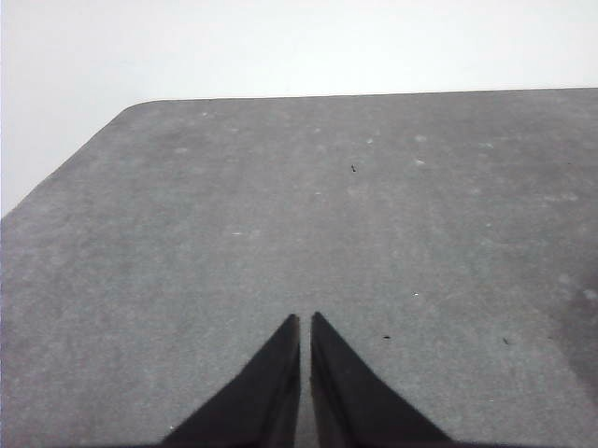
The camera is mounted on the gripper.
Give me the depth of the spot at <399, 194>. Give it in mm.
It's 426 mm away.
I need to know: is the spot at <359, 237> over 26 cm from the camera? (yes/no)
yes
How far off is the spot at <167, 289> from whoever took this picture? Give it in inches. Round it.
Close to 12 in.
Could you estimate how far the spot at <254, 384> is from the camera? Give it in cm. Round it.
It's 8 cm away.
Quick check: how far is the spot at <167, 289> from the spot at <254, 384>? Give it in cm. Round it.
It comes to 25 cm.
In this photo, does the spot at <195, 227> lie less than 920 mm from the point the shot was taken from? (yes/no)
yes
